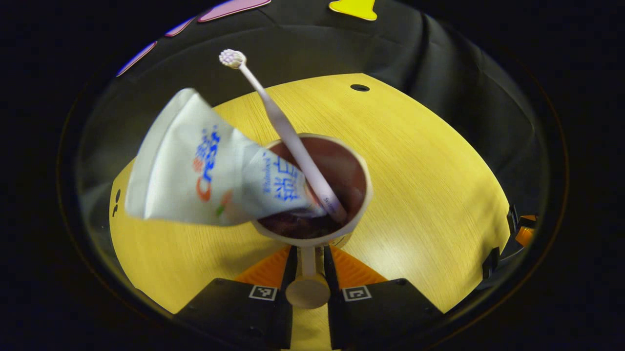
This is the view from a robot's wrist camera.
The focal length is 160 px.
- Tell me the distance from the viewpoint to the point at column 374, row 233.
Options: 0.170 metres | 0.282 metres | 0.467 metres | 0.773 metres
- 0.170 metres
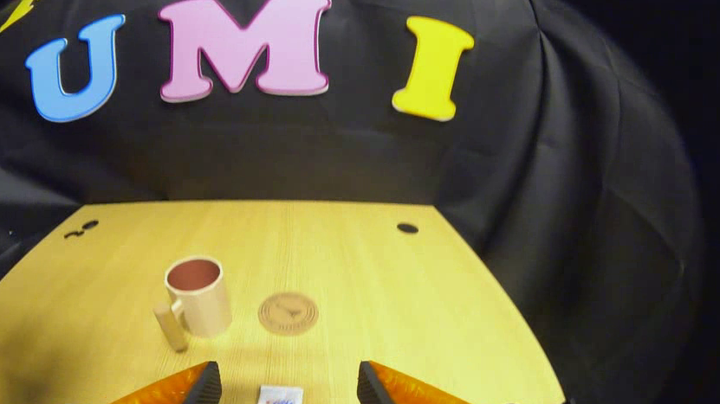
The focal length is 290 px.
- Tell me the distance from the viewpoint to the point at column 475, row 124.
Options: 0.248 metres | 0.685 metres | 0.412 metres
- 0.685 metres
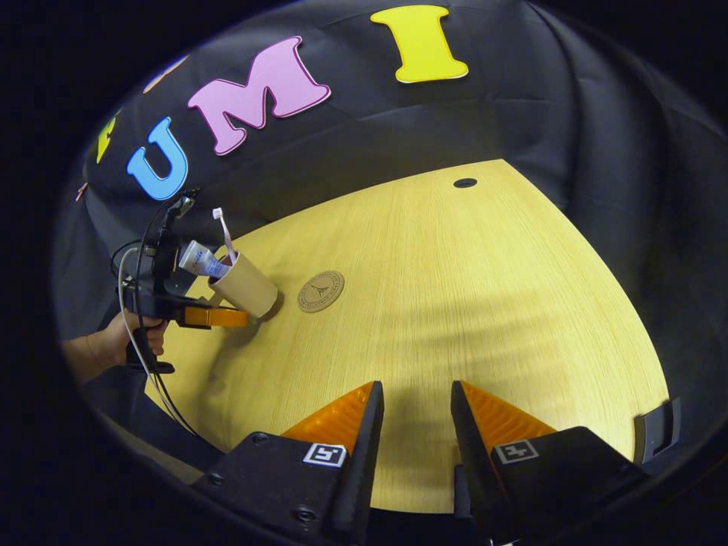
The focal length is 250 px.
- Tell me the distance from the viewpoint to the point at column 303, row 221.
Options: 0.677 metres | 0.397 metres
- 0.677 metres
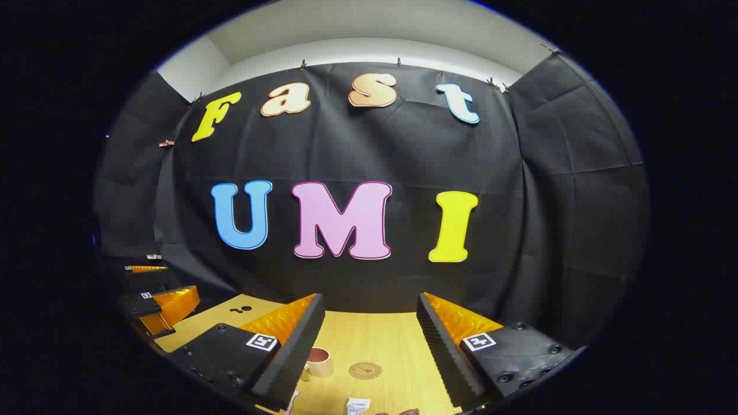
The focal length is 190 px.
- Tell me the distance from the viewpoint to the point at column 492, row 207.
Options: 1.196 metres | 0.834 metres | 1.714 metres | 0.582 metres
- 0.582 metres
